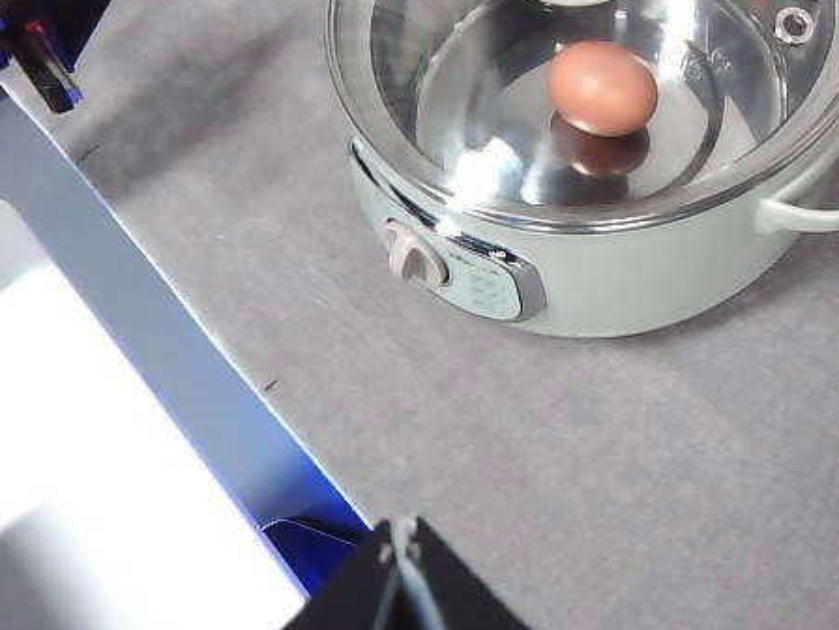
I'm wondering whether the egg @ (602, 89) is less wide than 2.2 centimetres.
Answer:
No
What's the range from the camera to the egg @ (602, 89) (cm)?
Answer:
42.1 centimetres
